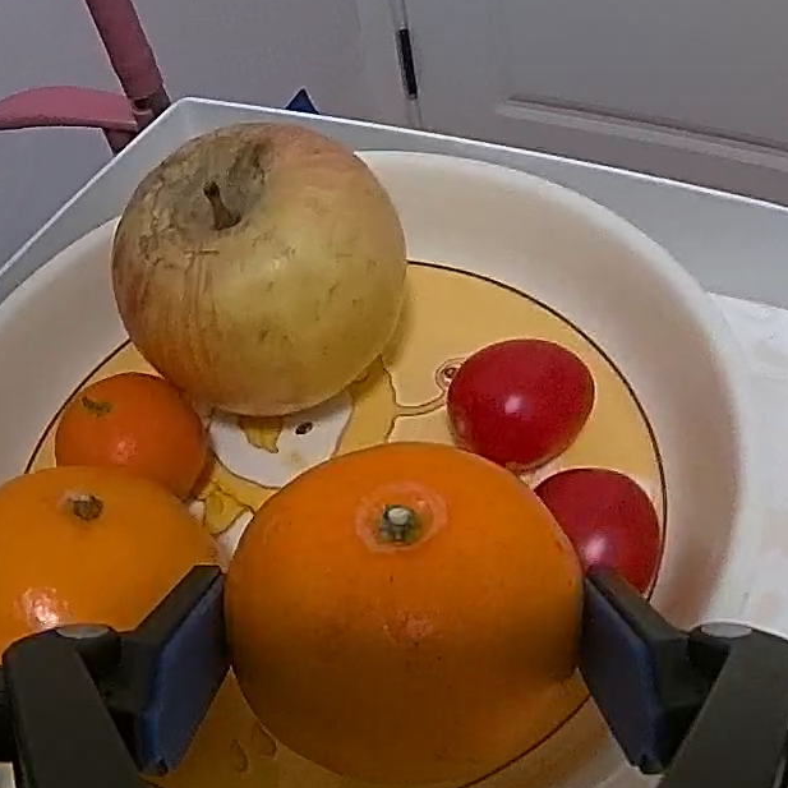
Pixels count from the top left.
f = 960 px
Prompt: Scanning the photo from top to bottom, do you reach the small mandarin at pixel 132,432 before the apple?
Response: no

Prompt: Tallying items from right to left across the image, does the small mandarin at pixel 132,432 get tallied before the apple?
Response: no

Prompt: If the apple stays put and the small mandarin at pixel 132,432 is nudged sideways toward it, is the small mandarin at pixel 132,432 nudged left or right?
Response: right

